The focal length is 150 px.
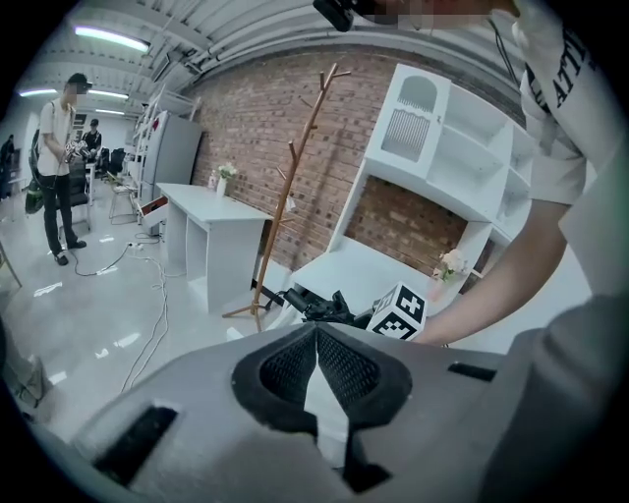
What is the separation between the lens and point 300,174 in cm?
104.7

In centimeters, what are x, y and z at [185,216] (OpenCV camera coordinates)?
(-115.0, -31.7, 105.6)

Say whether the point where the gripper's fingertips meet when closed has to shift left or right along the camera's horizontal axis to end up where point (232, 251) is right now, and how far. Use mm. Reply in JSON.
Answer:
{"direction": "left", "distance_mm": 563}

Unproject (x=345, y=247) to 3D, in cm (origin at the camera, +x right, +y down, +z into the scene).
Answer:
(20.0, -3.4, 95.8)

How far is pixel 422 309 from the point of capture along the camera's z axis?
20.2 centimetres

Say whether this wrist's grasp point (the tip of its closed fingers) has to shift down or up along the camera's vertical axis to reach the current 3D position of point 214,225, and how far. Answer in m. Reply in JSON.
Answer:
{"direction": "up", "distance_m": 0.201}

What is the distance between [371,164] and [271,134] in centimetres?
95.5

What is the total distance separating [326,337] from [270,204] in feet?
4.12

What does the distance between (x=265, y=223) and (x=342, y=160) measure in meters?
0.79

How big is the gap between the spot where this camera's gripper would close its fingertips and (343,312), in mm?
238

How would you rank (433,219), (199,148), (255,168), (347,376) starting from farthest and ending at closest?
(199,148), (255,168), (433,219), (347,376)

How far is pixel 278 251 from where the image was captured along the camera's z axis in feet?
4.15

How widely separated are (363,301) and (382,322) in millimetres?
284

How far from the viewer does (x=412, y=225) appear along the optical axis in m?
0.85

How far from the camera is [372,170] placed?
2.414 feet

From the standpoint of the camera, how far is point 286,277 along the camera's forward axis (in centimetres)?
127.3

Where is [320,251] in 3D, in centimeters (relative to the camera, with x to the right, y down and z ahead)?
(4.6, -0.9, 112.2)

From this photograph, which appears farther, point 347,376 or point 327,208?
point 327,208

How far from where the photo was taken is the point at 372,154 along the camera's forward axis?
57.8cm

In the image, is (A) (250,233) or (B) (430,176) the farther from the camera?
(A) (250,233)

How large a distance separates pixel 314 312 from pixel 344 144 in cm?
106.6

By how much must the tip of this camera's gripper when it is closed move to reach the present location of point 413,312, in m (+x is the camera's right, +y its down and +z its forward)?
(0.143, 0.040, 0.085)

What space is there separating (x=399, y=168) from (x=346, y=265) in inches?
20.21

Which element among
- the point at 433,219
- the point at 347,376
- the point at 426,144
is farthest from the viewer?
the point at 433,219

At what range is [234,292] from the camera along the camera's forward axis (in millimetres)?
1128

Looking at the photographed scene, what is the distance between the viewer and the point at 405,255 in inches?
35.64
